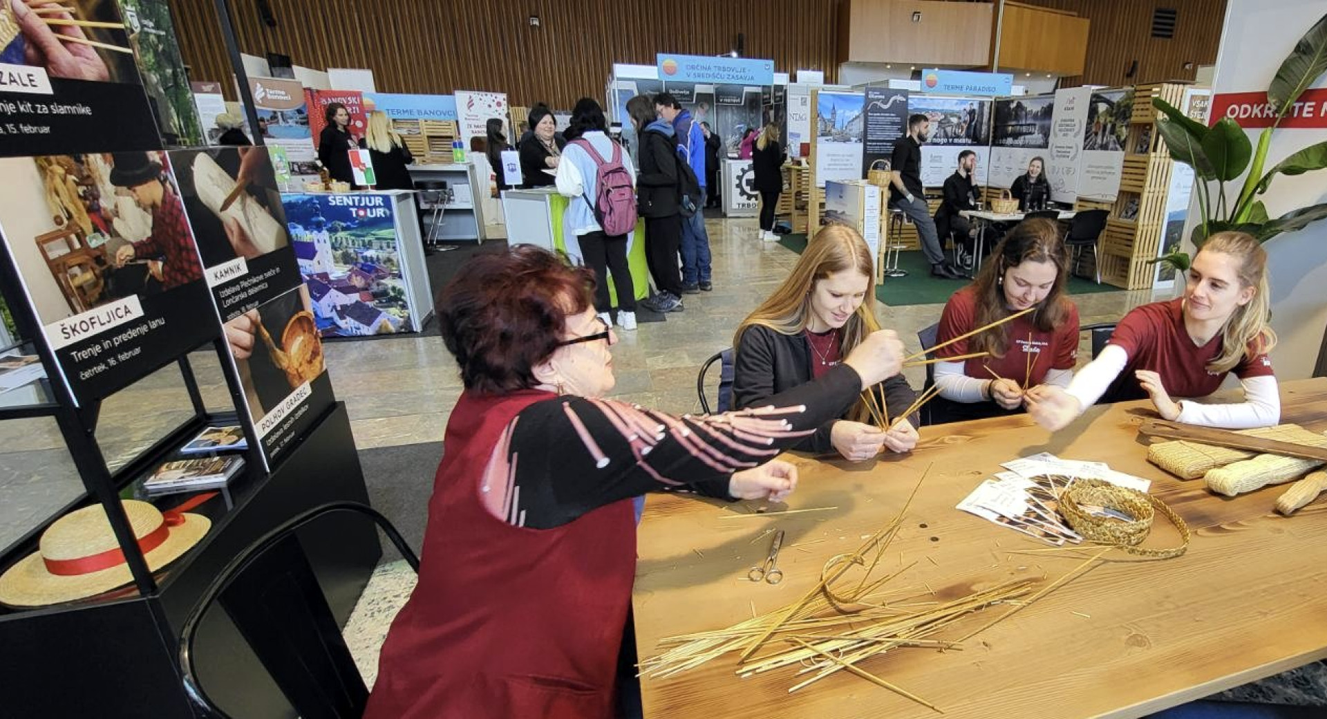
Am I right that the point at (104,562) is closer to the camera than the pink backpack, or not?
(a) No (b) Yes
-> b
Compute the norm of the vector from the pink backpack at (612,191) to the point at (560,472).
(a) 160.7 in (b) 60.7 in (c) 98.7 in
-> c
What's the length of the vector from the point at (571,556) to the point at (104,562)?
(a) 27.8 in (b) 42.7 in
-> a
What's the range from the camera to the point at (560,472)?
(a) 17.2 in (b) 10.4 in (c) 28.3 in
-> c
What's the camera depth reading for the point at (571,556)?
(a) 16.9 in (b) 106.2 in (c) 31.2 in (d) 57.6 in
-> c
Looking at this photo, what's the depth of the point at (587,617)?
(a) 61.8 in (b) 31.8 in
-> b
